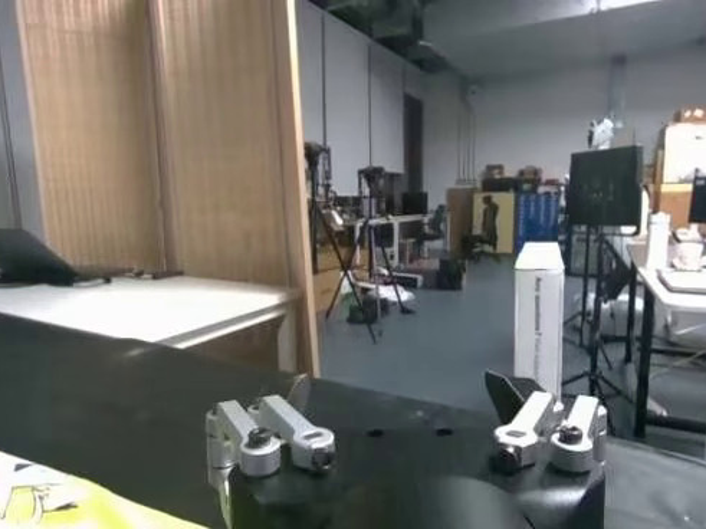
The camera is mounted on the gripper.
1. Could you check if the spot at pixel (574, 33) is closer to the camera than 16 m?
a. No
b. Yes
b.
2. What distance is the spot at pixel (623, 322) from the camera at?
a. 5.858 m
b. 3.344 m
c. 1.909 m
b.
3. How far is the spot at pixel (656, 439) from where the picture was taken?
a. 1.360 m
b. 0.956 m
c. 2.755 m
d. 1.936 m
d.
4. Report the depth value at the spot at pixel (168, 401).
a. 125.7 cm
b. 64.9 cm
b.
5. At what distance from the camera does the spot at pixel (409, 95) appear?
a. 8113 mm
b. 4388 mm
a.
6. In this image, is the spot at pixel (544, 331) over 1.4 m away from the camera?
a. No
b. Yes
a.
